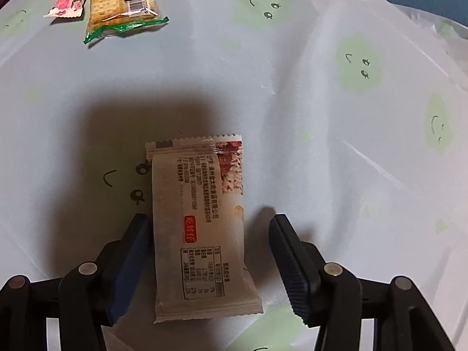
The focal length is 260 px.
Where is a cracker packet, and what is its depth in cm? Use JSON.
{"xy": [202, 277], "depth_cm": 10.7}
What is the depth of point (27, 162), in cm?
13.1
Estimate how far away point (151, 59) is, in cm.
16.0
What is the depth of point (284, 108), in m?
0.152
